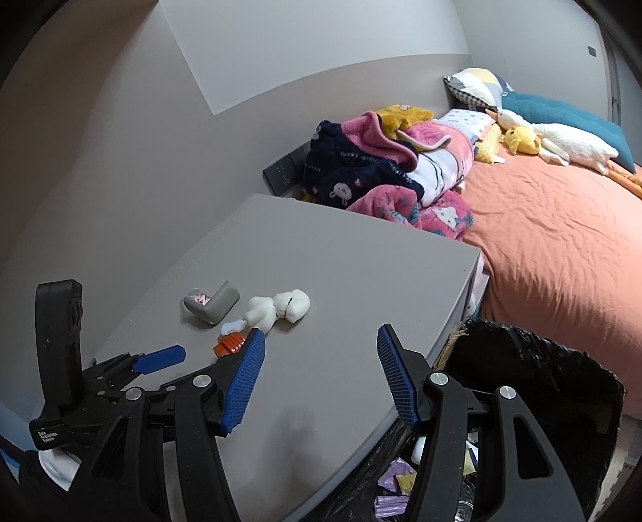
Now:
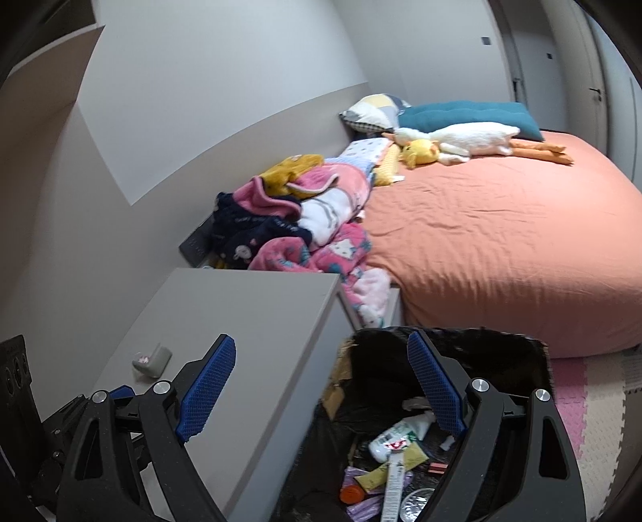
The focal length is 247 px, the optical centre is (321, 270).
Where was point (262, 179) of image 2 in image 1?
[378, 116]
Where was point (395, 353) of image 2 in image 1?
[500, 354]
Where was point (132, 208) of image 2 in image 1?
[216, 118]
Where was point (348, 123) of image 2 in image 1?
[451, 89]
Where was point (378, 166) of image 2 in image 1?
[481, 140]
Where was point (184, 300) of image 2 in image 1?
[264, 232]
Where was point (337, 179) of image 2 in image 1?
[448, 141]
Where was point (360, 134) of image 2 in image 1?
[461, 104]
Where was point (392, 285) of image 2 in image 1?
[484, 271]
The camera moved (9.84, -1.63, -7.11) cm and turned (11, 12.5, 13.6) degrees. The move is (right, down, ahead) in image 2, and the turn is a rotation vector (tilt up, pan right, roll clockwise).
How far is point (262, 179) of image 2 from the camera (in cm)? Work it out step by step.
Same point in image 1: (378, 116)
Lens distortion: too large to triangulate
Depth ≈ 57.6 cm
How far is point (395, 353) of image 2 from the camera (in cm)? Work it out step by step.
Same point in image 1: (500, 354)
Lens distortion: too large to triangulate
Depth ≈ 36.2 cm
